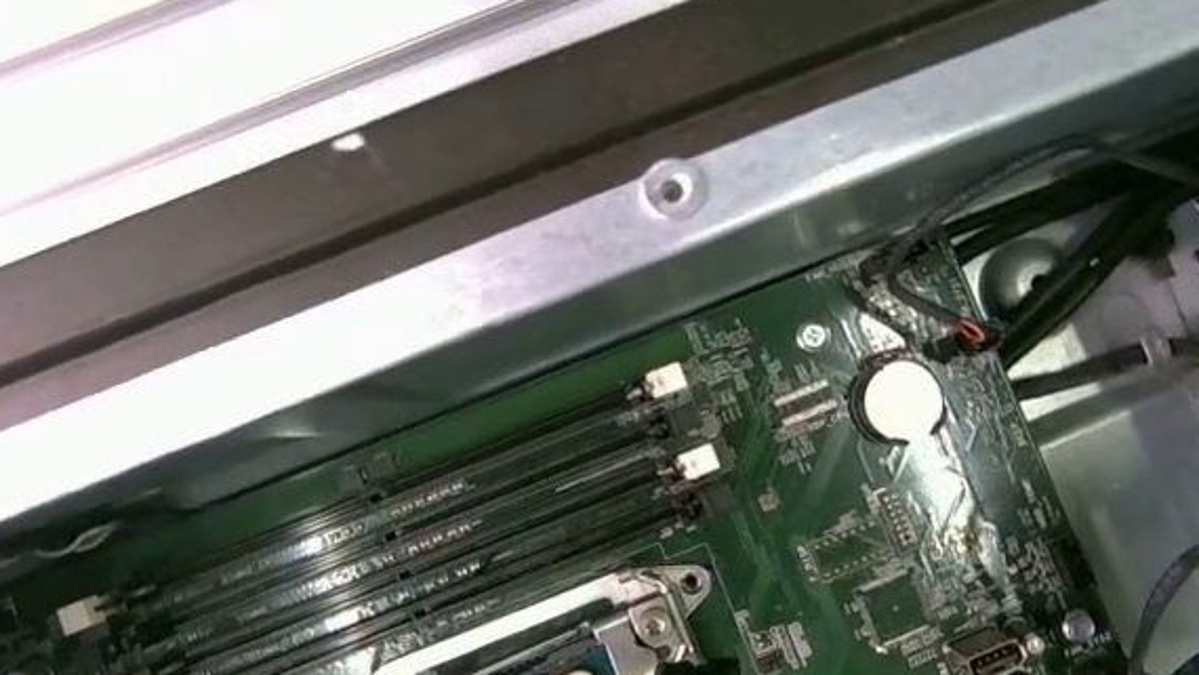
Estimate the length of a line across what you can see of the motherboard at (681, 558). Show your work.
True size ≈ 25.7 cm
Edge pixels: (47, 563), (1082, 556)
Size in pixels = √((1082 − 47)² + (563 − 556)²) = 1035 px
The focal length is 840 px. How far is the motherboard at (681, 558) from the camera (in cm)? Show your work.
Depth = focal length × true size ÷ size in pixels = 840 × 25.7 ÷ 1035 = 20.9 cm
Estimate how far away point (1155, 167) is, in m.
0.202
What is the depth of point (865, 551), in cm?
21.4
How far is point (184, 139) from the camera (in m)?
0.236
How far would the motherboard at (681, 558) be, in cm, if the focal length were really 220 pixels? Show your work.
Depth = focal length × true size ÷ size in pixels = 220 × 25.7 ÷ 1035 = 5.5 cm
